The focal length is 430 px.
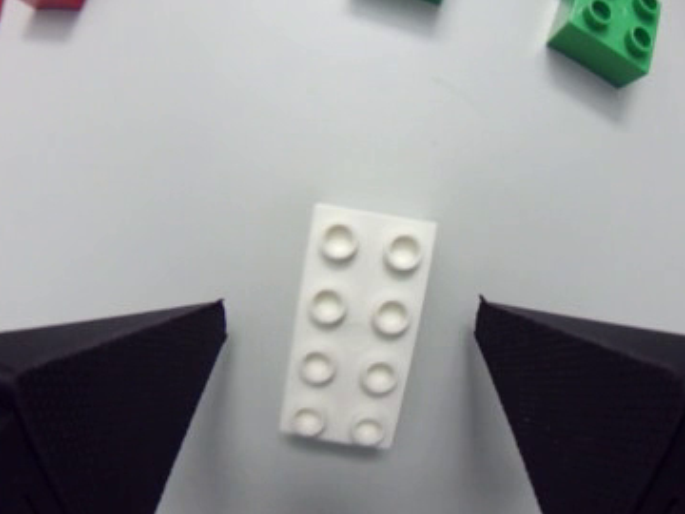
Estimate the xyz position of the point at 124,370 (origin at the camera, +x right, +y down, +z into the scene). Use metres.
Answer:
(-0.039, 0.022, 0.070)

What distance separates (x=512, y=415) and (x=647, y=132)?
10.5 centimetres

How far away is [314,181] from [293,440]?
83 millimetres

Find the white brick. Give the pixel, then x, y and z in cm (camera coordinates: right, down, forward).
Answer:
[366,364], at (0.6, 2.7, 10.6)

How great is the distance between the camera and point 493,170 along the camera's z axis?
12.2 cm

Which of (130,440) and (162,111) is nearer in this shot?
(130,440)

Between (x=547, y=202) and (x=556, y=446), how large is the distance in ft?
0.246

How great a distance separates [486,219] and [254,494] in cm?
12.1

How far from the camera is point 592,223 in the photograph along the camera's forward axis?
0.398ft

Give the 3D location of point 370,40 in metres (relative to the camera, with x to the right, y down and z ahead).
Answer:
(0.008, -0.066, 0.120)

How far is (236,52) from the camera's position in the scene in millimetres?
123

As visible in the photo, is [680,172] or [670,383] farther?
[680,172]

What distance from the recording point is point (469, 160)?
4.80 inches

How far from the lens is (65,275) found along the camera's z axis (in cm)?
13.2

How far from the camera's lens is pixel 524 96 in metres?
0.119

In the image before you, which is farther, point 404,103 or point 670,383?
point 404,103

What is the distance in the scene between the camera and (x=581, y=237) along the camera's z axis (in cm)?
12.2

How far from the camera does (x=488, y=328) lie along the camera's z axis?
11.1 cm
